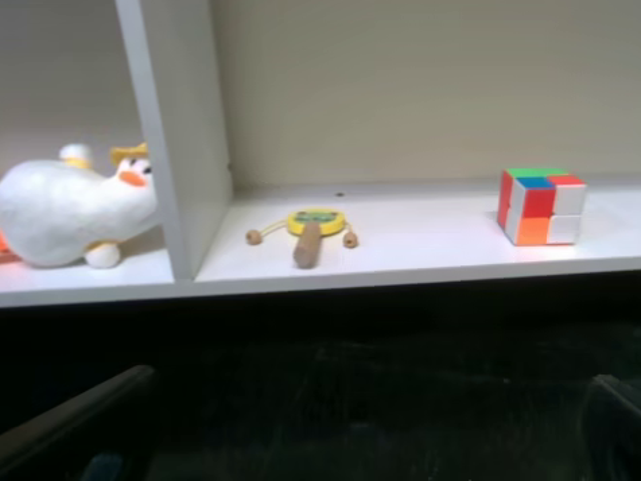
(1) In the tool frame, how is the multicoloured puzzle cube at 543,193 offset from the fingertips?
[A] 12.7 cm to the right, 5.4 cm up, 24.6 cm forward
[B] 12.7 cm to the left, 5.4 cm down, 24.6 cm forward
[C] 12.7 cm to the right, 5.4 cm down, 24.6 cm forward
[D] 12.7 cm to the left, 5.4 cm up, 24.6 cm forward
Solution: [C] 12.7 cm to the right, 5.4 cm down, 24.6 cm forward
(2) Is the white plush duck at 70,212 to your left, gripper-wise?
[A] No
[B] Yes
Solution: [B] Yes
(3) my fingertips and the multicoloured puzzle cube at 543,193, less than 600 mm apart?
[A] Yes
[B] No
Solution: [A] Yes
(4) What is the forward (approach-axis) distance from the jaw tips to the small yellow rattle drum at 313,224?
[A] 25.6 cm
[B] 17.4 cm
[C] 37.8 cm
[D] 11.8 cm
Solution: [A] 25.6 cm
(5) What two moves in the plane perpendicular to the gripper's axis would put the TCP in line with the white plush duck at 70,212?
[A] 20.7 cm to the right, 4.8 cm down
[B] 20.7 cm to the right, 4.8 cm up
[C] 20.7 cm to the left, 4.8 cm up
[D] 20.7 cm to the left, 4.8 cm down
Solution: [D] 20.7 cm to the left, 4.8 cm down
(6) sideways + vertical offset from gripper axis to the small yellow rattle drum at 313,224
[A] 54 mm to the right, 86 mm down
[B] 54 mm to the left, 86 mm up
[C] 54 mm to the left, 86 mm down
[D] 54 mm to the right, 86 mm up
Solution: [C] 54 mm to the left, 86 mm down
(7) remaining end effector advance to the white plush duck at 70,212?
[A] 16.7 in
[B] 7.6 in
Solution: [B] 7.6 in
